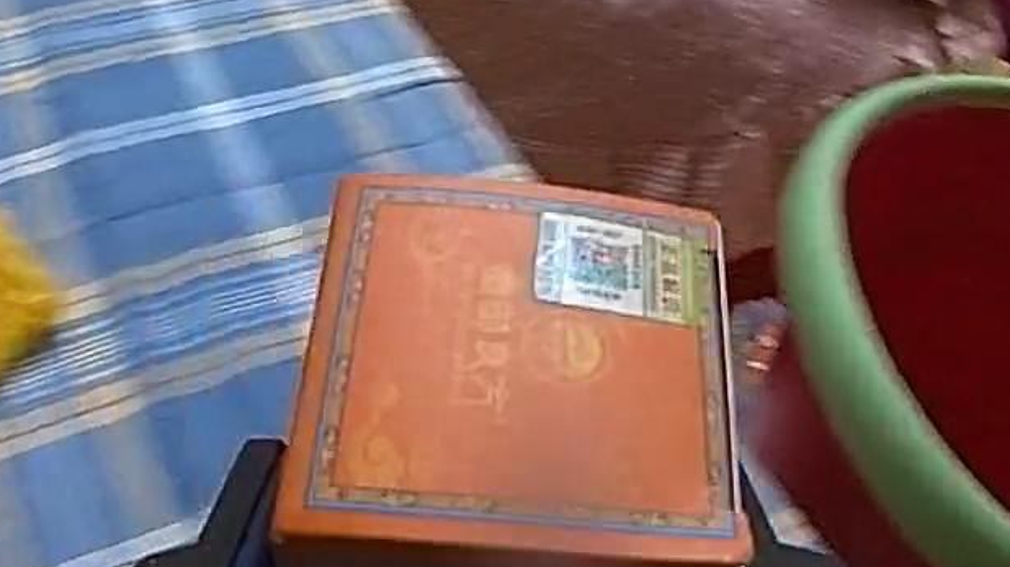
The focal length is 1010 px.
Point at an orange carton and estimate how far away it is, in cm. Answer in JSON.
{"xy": [507, 495], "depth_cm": 8.7}
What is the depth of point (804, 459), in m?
0.319
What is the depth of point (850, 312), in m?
0.282
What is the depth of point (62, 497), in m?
0.231
